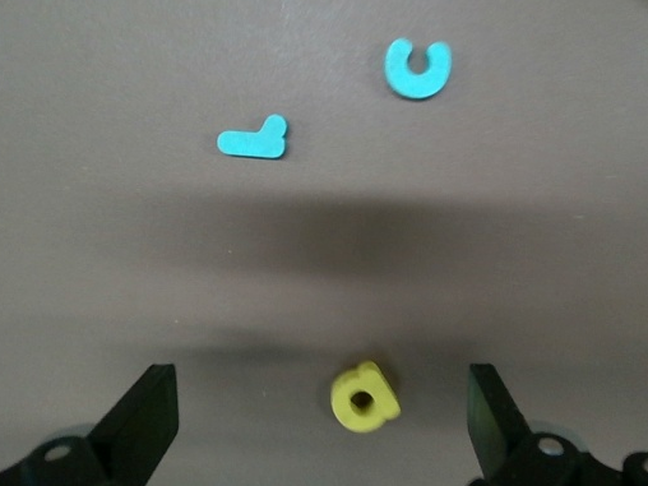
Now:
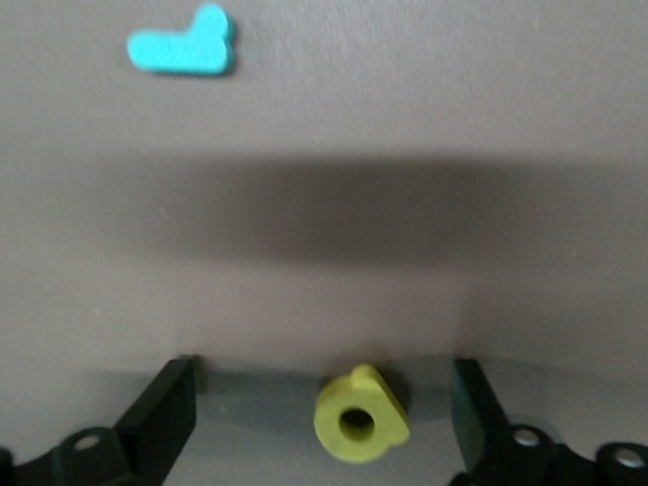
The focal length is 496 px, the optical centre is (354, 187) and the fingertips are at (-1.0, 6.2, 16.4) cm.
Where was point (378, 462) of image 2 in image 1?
[377, 431]
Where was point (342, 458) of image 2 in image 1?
[350, 428]
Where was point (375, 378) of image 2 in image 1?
[376, 369]
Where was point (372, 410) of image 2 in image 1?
[373, 392]
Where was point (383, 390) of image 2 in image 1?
[381, 378]
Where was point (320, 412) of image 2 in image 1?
[336, 394]
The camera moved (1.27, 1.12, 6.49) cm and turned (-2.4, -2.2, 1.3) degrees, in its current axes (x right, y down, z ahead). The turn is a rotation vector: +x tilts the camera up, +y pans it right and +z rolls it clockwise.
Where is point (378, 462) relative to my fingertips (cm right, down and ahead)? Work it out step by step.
Match in image 1: (377, 431)
Lens distortion: small
Without the rotation = (377, 431) rotated by (2.4, 2.2, -1.3) degrees = (401, 406)
Parallax in y = 406 − 462 = -56 px
Pixels from centre = 406 − 187 = 219 px
Depth = (focal length × move down − pixels from centre × move ahead) ÷ parallax = (496 × 1.12 − 219 × 6.49) ÷ (-56) = (555.52 − 1421.31) ÷ (-56) = -865.79 ÷ (-56) = 15.5 cm
Right of the camera = (x − centre x) × depth ÷ focal length = (378 − 354) × 15.5 ÷ 496 = 0.8 cm
Down from the camera = (y − centre y) × depth ÷ focal length = (462 − 187) × 15.5 ÷ 496 = 8.6 cm
From the fingertips = (right, down, depth) − fingertips = (0.8, 8.6, 15.5) − (-1.0, 6.2, 16.4) = (1.8, 2.4, -0.9) cm
Between the fingers? no
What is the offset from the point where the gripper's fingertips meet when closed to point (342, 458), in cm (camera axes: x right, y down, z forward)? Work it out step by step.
Match in image 1: (350, 428)
Lens distortion: small
Without the rotation = (350, 428) rotated by (2.4, 2.2, -1.3) degrees = (374, 403)
Parallax in y = 403 − 458 = -55 px
Pixels from centre = 403 − 187 = 216 px
Depth = (focal length × move down − pixels from centre × move ahead) ÷ parallax = (496 × 1.12 − 216 × 6.49) ÷ (-55) = (555.52 − 1401.84) ÷ (-55) = -846.32 ÷ (-55) = 15.4 cm
Right of the camera = (x − centre x) × depth ÷ focal length = (342 − 354) × 15.4 ÷ 496 = -0.4 cm
Down from the camera = (y − centre y) × depth ÷ focal length = (458 − 187) × 15.4 ÷ 496 = 8.4 cm
From the fingertips = (right, down, depth) − fingertips = (-0.4, 8.4, 15.4) − (-1.0, 6.2, 16.4) = (0.6, 2.2, -1.0) cm
Between the fingers? no
